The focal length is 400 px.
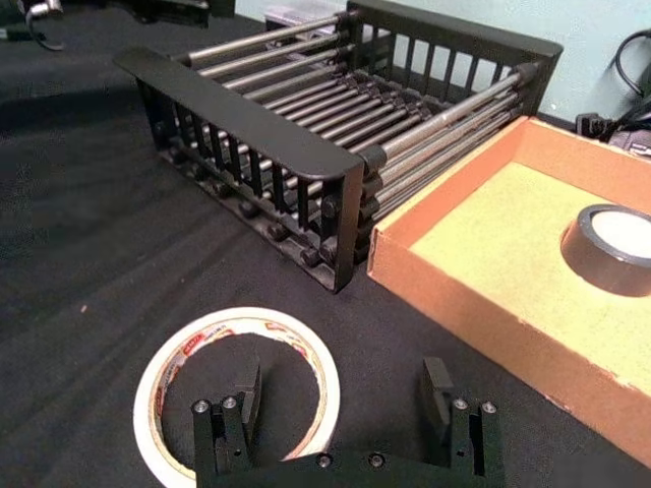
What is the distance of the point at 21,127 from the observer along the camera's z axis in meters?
0.378

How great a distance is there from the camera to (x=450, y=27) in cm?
34.6

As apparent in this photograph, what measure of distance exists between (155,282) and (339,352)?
0.120 metres

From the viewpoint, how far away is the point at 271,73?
369 mm

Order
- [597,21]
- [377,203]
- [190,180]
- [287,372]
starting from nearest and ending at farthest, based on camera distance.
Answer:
[287,372] → [377,203] → [190,180] → [597,21]

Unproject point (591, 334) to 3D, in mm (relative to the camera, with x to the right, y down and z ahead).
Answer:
(145, 47, 219)

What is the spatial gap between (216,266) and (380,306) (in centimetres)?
10.5

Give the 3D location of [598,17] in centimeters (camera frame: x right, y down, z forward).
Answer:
(24.2, -20.8, 35.5)

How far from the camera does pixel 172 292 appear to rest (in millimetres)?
236

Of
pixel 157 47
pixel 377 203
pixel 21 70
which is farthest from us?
pixel 157 47

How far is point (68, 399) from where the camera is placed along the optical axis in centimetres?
18.7

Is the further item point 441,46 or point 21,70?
point 21,70

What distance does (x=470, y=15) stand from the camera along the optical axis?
43.1cm

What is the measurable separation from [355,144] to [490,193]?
122mm

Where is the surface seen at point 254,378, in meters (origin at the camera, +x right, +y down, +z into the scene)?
(-0.031, 0.054, 0.167)

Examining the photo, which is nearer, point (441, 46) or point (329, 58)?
point (441, 46)

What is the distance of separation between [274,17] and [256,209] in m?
0.354

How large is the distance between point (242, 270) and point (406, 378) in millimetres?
117

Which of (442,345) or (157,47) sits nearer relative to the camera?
(442,345)

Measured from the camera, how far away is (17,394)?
18.8cm

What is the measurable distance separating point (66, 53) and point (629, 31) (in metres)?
0.638

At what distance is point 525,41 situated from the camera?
0.321 metres

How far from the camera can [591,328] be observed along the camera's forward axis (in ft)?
0.727
